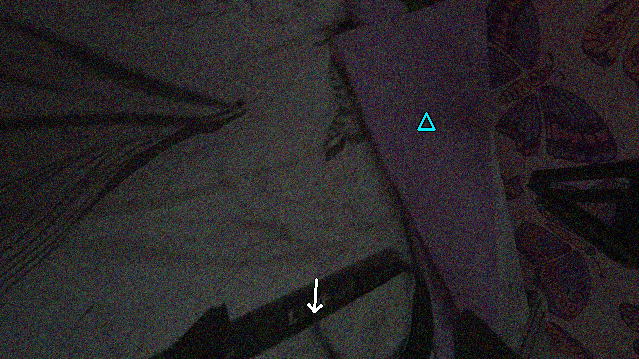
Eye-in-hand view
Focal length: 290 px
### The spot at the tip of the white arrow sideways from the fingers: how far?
Left by 0.018 meters.

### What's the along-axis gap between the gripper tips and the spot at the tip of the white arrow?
0.087 meters.

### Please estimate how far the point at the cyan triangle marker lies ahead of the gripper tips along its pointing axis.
0.245 meters.

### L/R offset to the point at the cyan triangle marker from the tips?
Right by 0.100 meters.

